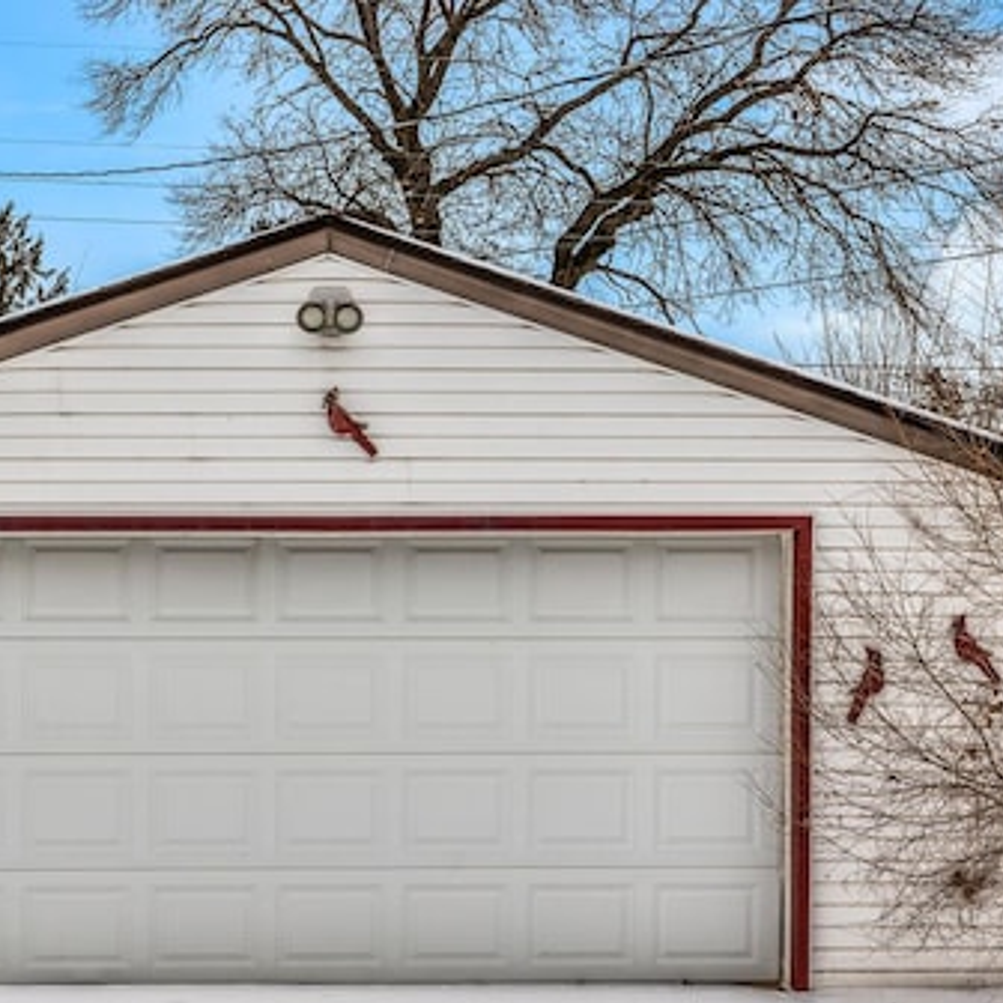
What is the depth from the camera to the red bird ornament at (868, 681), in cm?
639.5
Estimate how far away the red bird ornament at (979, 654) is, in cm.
634.0
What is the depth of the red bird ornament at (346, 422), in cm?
643.8
